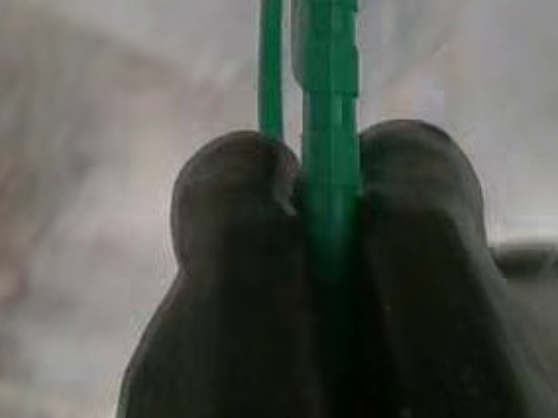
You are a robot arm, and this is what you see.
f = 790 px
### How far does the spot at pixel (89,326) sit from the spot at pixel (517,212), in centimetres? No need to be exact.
37 cm

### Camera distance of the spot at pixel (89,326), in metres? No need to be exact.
0.69 m

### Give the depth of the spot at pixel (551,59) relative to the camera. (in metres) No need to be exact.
0.60 m

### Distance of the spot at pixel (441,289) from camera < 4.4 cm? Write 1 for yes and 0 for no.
0

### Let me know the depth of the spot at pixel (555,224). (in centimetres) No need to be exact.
63 cm

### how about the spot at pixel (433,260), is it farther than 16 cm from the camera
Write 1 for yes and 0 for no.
0

